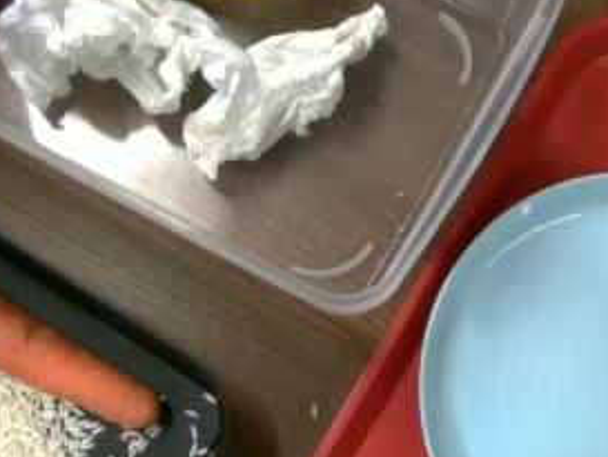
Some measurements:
For this image, determine the depth of the point at (386, 32). In mm, please. Just the number. -> 351
What is the distance between the camera and the point at (457, 420) (mm)? Just the number. -> 296
What is the distance between the camera and the point at (317, 442) (mm)? Just the number. -> 304
Estimate the camera's range to the point at (148, 114). In mm, please. Just the number. -> 347
In this picture, how far from the camera is the point at (23, 123) (mm)? Just the number. -> 350
Please tell me the depth of the point at (524, 337) as seen from the camera. In mm, please. Just the number. -> 305
